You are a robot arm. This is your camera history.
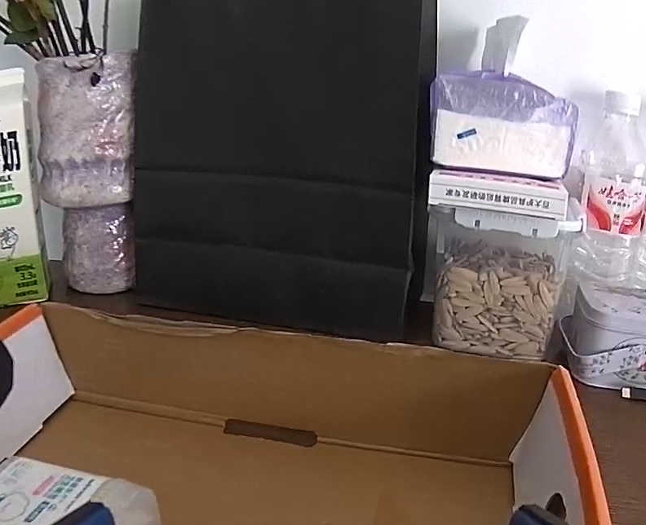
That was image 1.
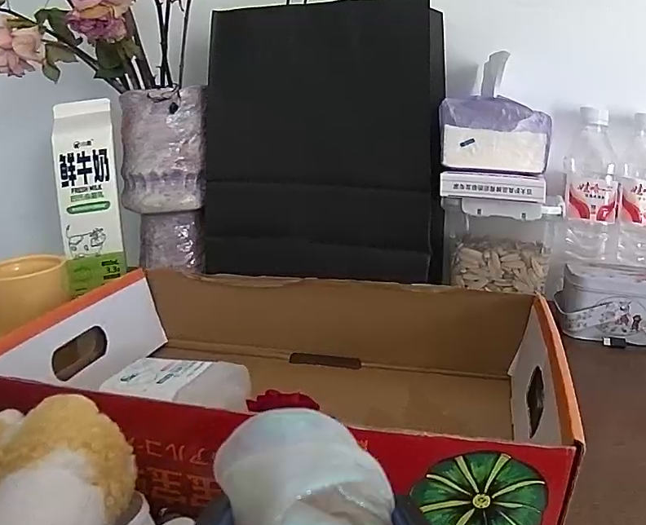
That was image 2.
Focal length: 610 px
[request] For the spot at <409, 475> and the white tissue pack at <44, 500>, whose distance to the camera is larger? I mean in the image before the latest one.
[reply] spot at <409, 475>
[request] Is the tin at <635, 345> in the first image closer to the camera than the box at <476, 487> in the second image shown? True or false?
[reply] false
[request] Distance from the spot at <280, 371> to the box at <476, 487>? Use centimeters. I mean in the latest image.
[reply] 25.8
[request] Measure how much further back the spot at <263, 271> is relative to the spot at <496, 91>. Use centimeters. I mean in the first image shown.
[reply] 11.5
